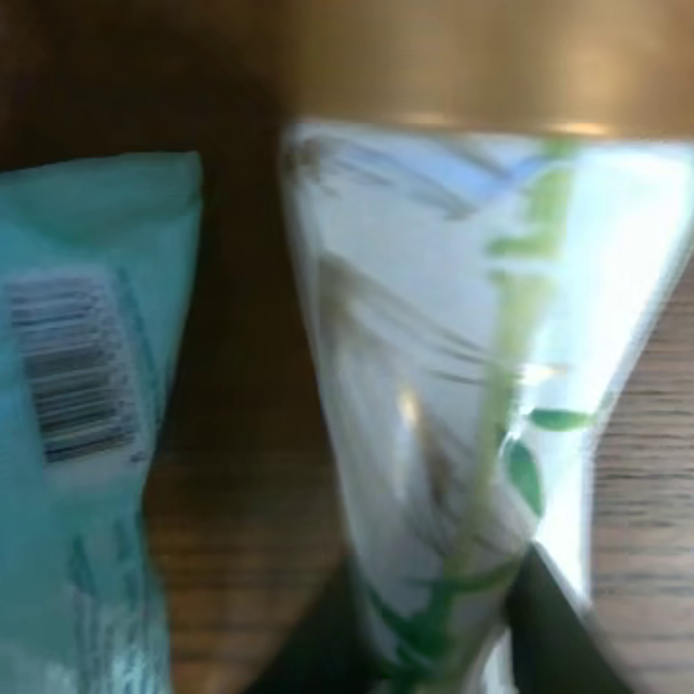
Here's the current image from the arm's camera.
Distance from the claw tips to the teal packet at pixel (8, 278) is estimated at 7.0 centimetres.
